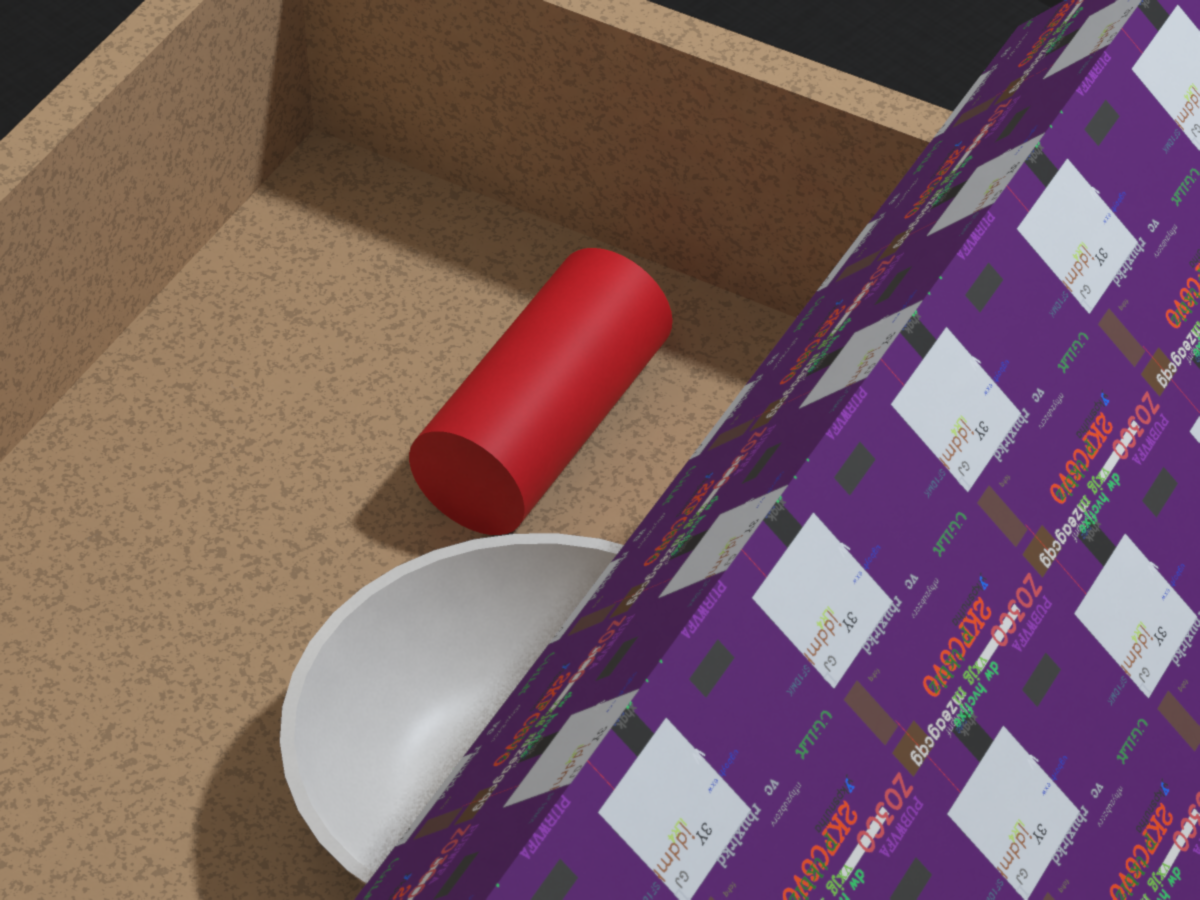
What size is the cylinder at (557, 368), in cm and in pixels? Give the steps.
Physical size ≈ 7.6 cm
Edges: (443, 512), (639, 267)
Size in pixels = √((639 - 443)² + (512 - 267)²) = 314 px
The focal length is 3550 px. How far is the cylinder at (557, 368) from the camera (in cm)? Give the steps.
Depth = focal length · physical size / size in pixels = 3550 · 7.6 / 314 = 85.9 cm
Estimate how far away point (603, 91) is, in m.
0.861
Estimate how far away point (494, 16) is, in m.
0.863
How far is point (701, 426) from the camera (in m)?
0.853
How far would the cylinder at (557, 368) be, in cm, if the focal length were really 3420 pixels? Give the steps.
Depth = focal length · physical size / size in pixels = 3420 · 7.6 / 314 = 82.8 cm
